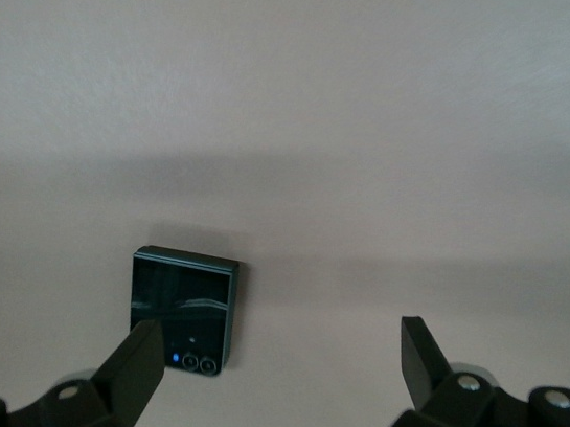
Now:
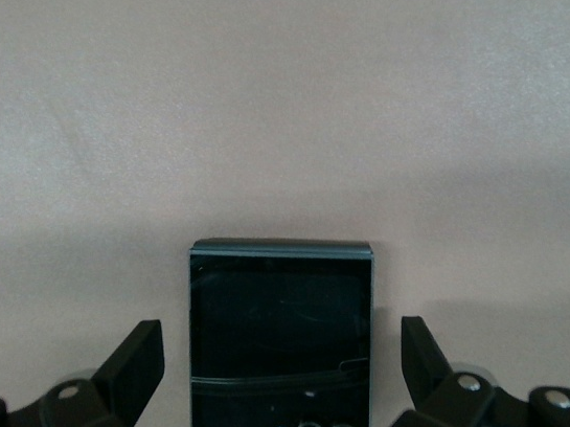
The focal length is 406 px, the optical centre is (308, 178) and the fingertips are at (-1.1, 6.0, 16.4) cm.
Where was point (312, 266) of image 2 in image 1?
[200, 273]
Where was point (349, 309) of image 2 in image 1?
[216, 297]
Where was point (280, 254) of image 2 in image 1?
[184, 264]
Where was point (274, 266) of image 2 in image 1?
[180, 269]
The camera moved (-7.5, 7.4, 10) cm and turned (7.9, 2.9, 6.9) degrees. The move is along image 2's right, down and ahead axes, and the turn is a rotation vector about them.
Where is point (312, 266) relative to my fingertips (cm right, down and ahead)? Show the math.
Same point in image 1: (200, 273)
Lens distortion: small
With the camera's turn undone = (200, 273) rotated by (-7.9, -2.9, -6.9) degrees = (189, 351)
Parallax in x = 189 - 312 = -123 px
Pixels from centre = 189 - 308 = -119 px
Depth = (focal length · move right - pixels from centre · move ahead) / parallax = (406 · (-7.5) - (-119) · 10) / (-123) = (-3045 - (-1190)) / (-123) = -1855 / (-123) = 15.1 cm
Right of the camera = (x - centre x) · depth / focal length = (312 - 308) · 15.1 / 406 = 0.1 cm
Down from the camera = (y - centre y) · depth / focal length = (266 - 178) · 15.1 / 406 = 3.3 cm
Offset = (right, down, depth) - fingertips = (0.1, 3.3, 15.1) - (-1.1, 6.0, 16.4) = (1.2, -2.7, -1.3) cm
Would closing now pinch that exact spot? no
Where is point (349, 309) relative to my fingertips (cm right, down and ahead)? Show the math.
Same point in image 1: (216, 297)
Lens distortion: small
With the camera's turn undone = (216, 297) rotated by (-7.9, -2.9, -6.9) degrees = (208, 375)
Parallax in x = 208 - 349 = -141 px
Pixels from centre = 208 - 308 = -100 px
Depth = (focal length · move right - pixels from centre · move ahead) / parallax = (406 · (-7.5) - (-100) · 10) / (-141) = (-3045 - (-1000)) / (-141) = -2045 / (-141) = 14.5 cm
Right of the camera = (x - centre x) · depth / focal length = (349 - 308) · 14.5 / 406 = 1.5 cm
Down from the camera = (y - centre y) · depth / focal length = (309 - 178) · 14.5 / 406 = 4.7 cm
Offset = (right, down, depth) - fingertips = (1.5, 4.7, 14.5) - (-1.1, 6.0, 16.4) = (2.6, -1.3, -1.9) cm
Would closing now pinch that exact spot? maybe
